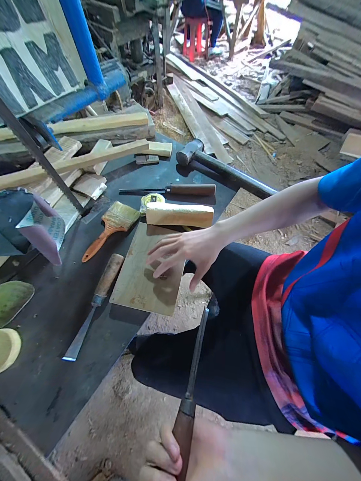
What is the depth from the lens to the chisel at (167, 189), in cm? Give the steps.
Edges: (119, 190), (215, 190)
Physical size across the line of sight: about 30.1 cm
Size in the image = 215 - 119 = 96 px
Focal length: about 170 px
Distance = focal length * physical size / size in the image = 170 * 30.1 / 96 = 53.3 cm
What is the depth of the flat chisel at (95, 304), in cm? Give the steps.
Edges: (119, 254), (67, 360)
Physical size across the line of sight: about 25.9 cm
Size in the image = sqrt((119 - 67)^2 + (360 - 254)^2) = 118 px
Distance = focal length * physical size / size in the image = 170 * 25.9 / 118 = 37.3 cm
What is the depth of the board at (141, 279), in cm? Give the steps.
Edges: (161, 227), (141, 310)
Physical size across the line of sight: about 20.7 cm
Size in the image = sqrt((161 - 141)^2 + (310 - 227)^2) = 85 px
Distance = focal length * physical size / size in the image = 170 * 20.7 / 85 = 41.4 cm
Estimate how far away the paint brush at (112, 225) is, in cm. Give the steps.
Edges: (132, 208), (81, 262)
Physical size across the line of sight: about 20.3 cm
Size in the image = sqrt((132 - 81)^2 + (262 - 208)^2) = 74 px
Distance = focal length * physical size / size in the image = 170 * 20.3 / 74 = 46.6 cm
